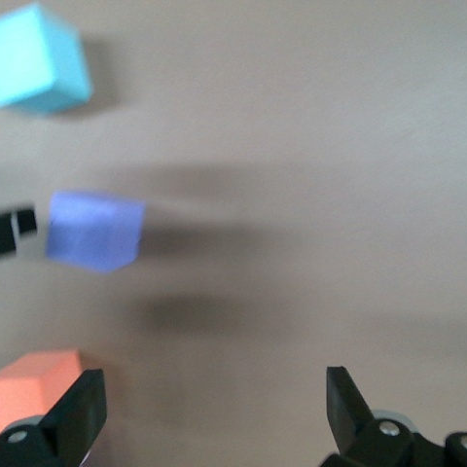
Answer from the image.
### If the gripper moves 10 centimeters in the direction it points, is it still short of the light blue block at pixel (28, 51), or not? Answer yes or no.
yes

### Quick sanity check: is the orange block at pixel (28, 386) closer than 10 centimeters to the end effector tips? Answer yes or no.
no

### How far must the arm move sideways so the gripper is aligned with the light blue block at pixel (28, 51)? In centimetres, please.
left: 16.1 centimeters

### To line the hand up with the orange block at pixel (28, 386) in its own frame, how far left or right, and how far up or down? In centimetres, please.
left: 17.9 centimeters, then down: 9.5 centimeters

